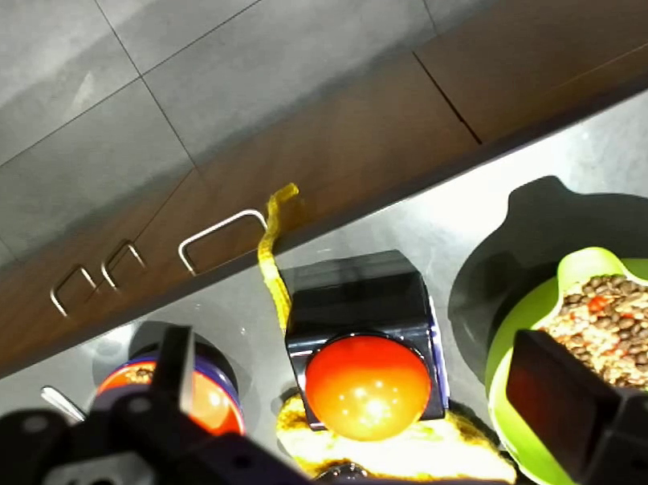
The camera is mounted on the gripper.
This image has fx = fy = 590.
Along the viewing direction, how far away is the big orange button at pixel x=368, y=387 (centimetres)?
40.7cm.
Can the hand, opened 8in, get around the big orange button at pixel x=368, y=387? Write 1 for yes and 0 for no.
1
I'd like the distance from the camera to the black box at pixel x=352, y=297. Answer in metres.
0.473m.
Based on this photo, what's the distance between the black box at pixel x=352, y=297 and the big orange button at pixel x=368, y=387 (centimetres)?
9.0cm.
